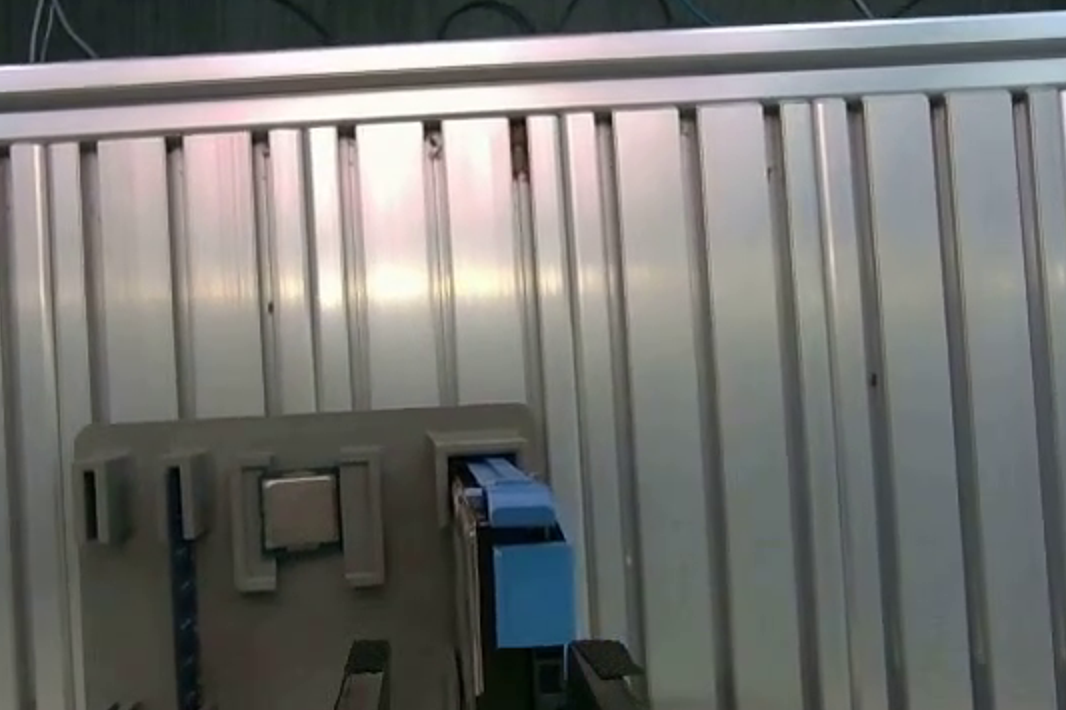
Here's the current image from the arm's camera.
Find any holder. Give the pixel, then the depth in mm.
299,683, 351 mm
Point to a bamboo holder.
This image doesn't seem to have a bamboo holder in it.
